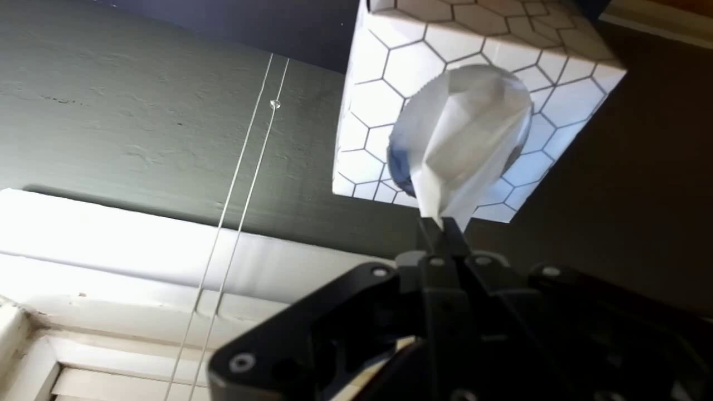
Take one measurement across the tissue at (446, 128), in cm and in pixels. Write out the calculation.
True span ≈ 5.5 cm
Edge pixels: (409, 100), (503, 172)
Apparent span = sqrt((503 - 409)^2 + (172 - 100)^2) = 118 px
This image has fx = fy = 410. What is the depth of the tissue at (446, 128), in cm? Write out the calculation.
Depth = focal length * true span / apparent span = 410 * 5.5 / 118 = 19.1 cm
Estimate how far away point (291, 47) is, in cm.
31.7
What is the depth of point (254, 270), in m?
0.29
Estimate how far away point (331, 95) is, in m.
0.44
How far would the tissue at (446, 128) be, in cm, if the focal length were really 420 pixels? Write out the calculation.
Depth = focal length * true span / apparent span = 420 * 5.5 / 118 = 19.6 cm
